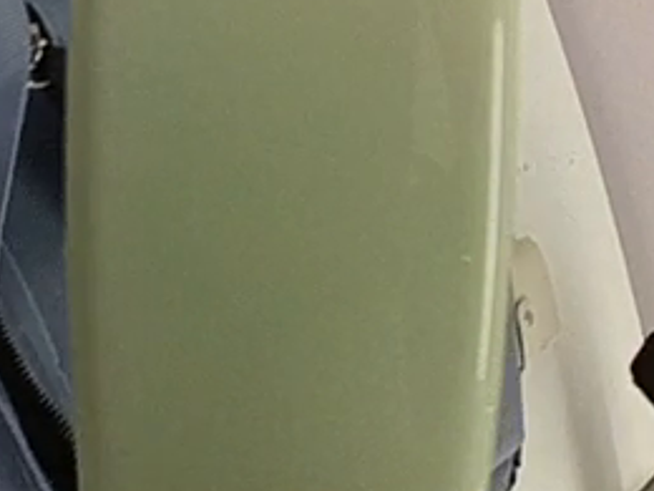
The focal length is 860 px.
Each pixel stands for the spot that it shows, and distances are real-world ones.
The estimated distance from the spot at pixel (167, 195) to the spot at pixel (61, 255) is 19.0 cm.
The estimated distance from the spot at pixel (423, 305) to the spot at pixel (559, 61) is 72.9 cm.
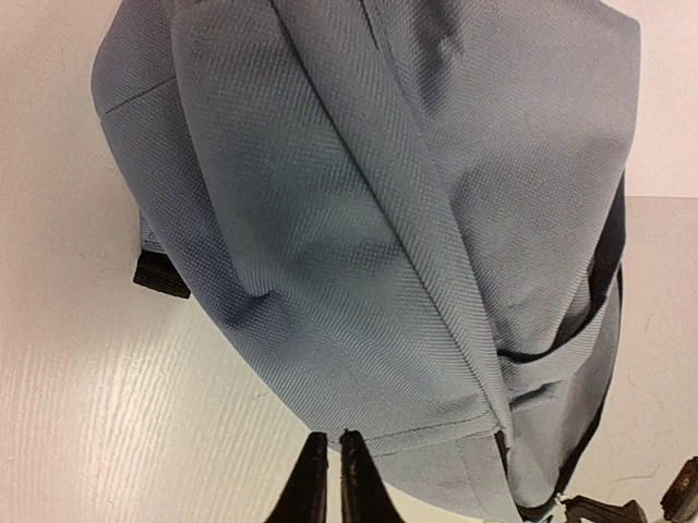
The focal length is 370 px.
The estimated distance from the spot at pixel (466, 175) to the spot at pixel (549, 190) is 2.8 cm.
The estimated distance from the spot at pixel (387, 274) to the spot at pixel (552, 167) is 5.9 cm.
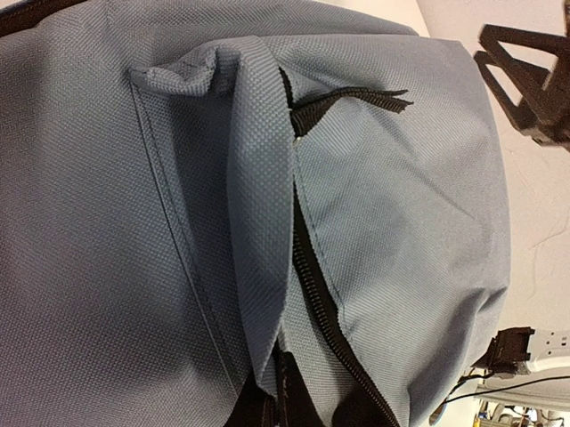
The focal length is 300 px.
The estimated distance from the spot at pixel (451, 16) to the spot at pixel (503, 126) is 27.6 cm.
The estimated distance from the spot at pixel (489, 14) to the spot at pixel (301, 382) is 74.4 cm.
